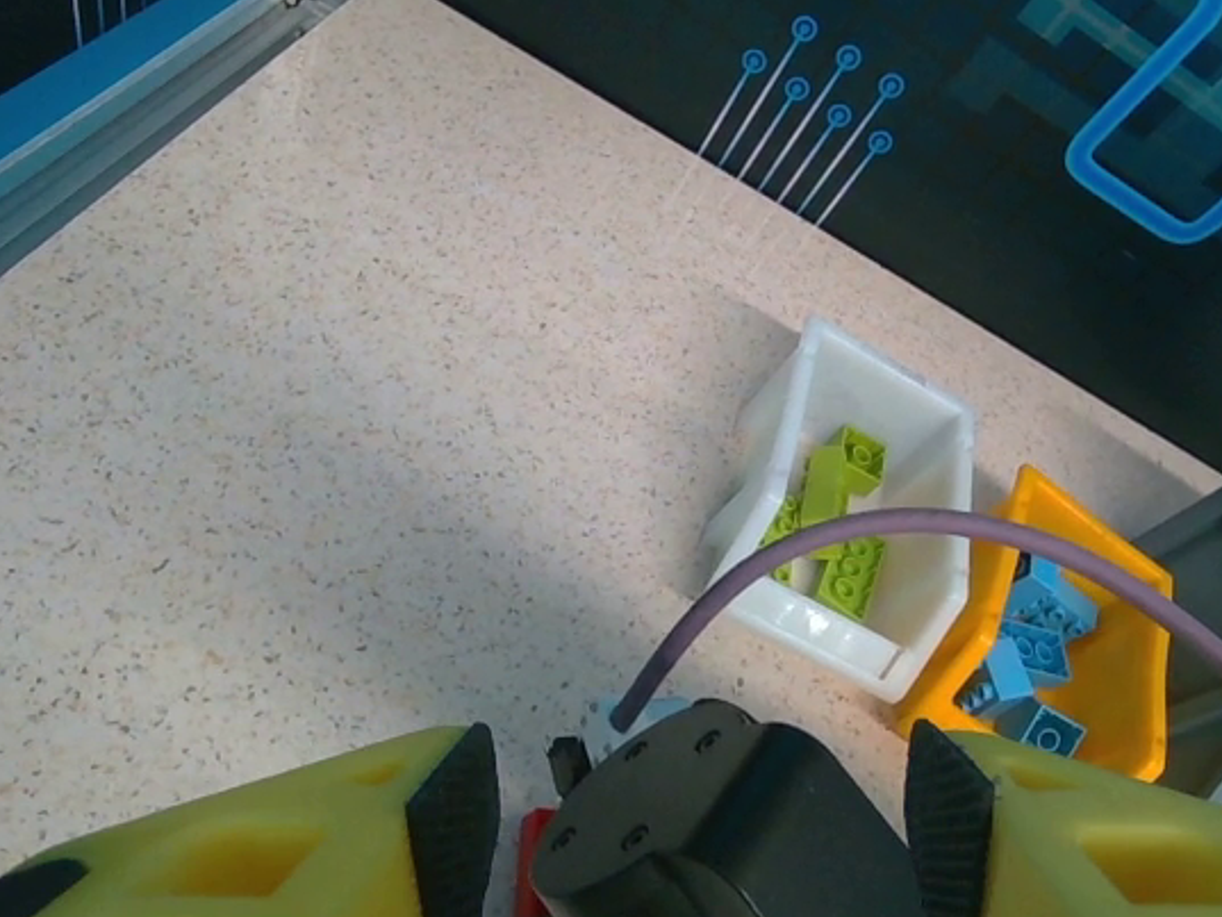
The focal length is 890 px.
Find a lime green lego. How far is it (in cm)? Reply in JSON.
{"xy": [861, 449], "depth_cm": 55.3}
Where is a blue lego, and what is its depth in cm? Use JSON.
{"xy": [1038, 645], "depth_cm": 53.1}
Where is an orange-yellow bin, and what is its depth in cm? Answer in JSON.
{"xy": [1113, 695], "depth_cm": 50.3}
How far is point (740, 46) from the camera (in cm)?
63.4
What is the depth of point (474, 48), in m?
0.639
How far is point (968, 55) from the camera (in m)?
0.604
